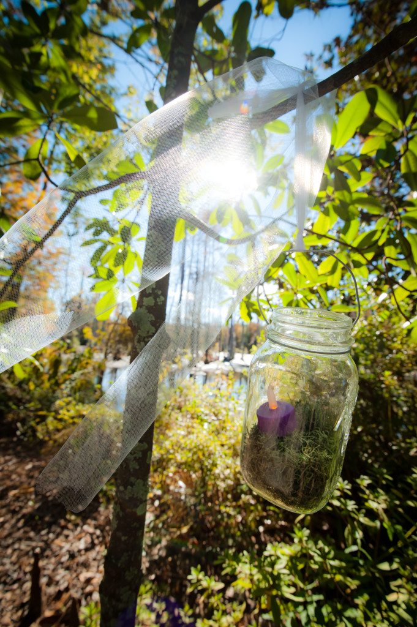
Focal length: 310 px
- Across, is the glass jar near x=298, y=409 bigger than 2 inches?
[A] No
[B] Yes
- B
- Does the purple candle have a width larger than 3 inches?
[A] No
[B] Yes
- A
- Sanity check: how long is the jar rim really?
[A] 20 inches
[B] 3 inches
[C] 5 inches
[D] 10 inches
- B
- how long the glass jar near x=298, y=409 is?
[A] 7 inches
[B] 12 inches
- A
- Guess how far the glass jar near x=298, y=409 is from the lens.
[A] 11 inches
[B] 17 inches
[C] 7 inches
- A
